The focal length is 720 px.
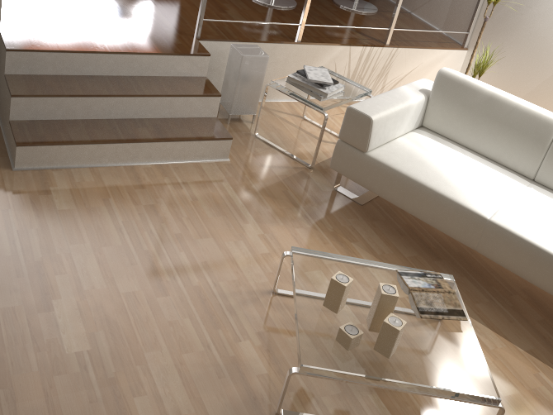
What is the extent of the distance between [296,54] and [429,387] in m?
2.82

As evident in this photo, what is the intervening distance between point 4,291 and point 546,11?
395 cm

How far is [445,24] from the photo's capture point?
19.0ft

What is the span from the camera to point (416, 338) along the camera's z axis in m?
2.88

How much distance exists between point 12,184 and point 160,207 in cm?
73

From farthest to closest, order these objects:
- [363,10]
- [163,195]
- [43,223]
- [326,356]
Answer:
[363,10] → [163,195] → [43,223] → [326,356]

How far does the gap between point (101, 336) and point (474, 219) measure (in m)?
1.83

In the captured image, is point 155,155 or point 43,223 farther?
point 155,155

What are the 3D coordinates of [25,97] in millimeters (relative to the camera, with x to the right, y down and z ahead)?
(-1315, -572, 3686)

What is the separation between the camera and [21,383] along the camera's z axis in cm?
258

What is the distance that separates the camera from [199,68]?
14.2ft

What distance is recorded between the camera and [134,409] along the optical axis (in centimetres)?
260

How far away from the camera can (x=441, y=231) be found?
12.1 ft

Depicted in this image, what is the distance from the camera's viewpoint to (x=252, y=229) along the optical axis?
3681 millimetres

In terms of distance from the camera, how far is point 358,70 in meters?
5.24

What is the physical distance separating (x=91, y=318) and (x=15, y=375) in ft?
1.29

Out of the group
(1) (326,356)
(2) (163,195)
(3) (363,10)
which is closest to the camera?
(1) (326,356)

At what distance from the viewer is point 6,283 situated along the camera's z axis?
9.68ft

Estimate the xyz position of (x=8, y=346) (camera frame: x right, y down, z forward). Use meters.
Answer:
(-0.98, 0.50, 2.69)

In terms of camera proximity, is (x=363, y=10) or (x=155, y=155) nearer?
(x=155, y=155)

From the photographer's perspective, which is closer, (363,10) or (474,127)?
(474,127)

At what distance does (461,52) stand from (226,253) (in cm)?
306

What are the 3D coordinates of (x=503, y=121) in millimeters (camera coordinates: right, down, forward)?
(1235, -474, 3981)
